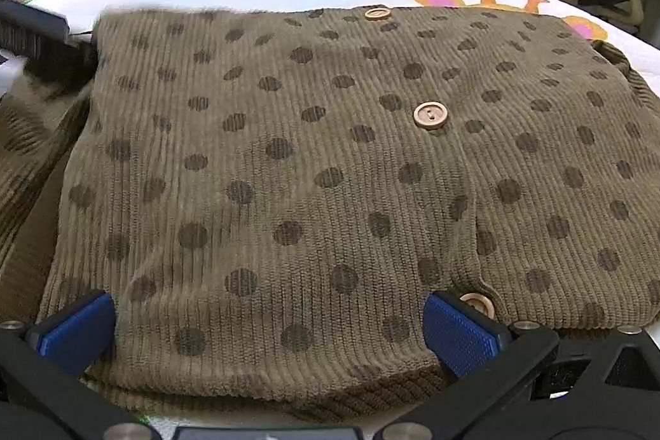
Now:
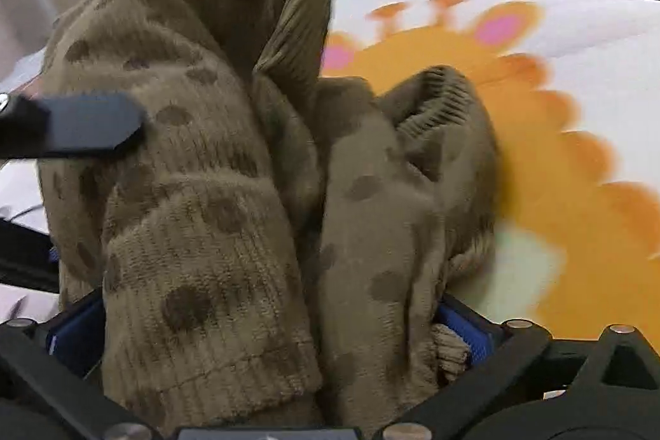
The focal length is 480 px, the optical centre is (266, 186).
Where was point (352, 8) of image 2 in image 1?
out of view
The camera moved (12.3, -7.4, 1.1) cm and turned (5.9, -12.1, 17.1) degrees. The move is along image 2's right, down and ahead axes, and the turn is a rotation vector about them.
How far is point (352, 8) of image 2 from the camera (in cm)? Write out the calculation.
Same point in image 1: out of view, so can't triangulate
Estimated depth ≈ 38.7 cm
